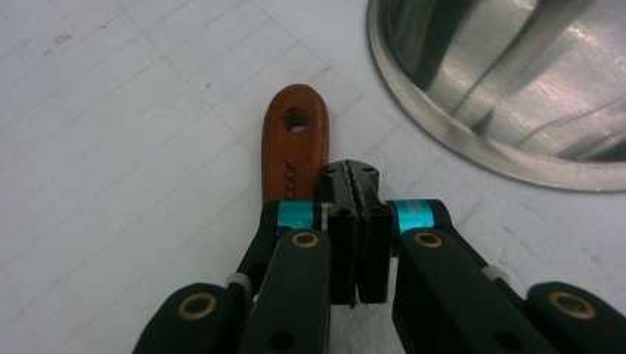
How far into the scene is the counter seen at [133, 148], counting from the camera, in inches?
Estimated at 5.1 inches.

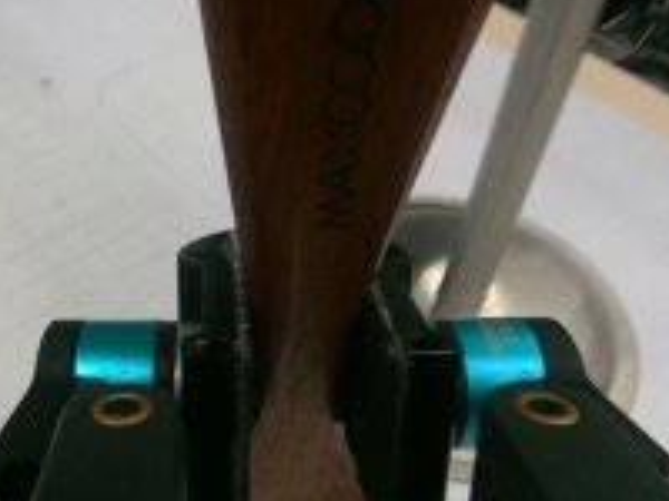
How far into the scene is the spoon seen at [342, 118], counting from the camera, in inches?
Estimated at 2.7 inches.

